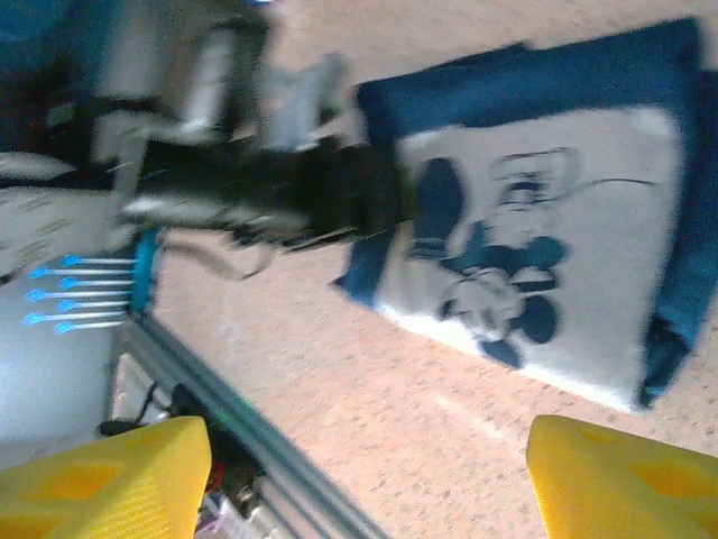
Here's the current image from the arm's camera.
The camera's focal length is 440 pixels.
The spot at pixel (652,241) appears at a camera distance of 0.23 meters.
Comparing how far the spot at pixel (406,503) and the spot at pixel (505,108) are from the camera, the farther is the spot at pixel (406,503).
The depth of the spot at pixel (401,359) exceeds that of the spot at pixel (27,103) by 0.16 meters.
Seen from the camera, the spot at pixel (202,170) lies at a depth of 0.22 meters.
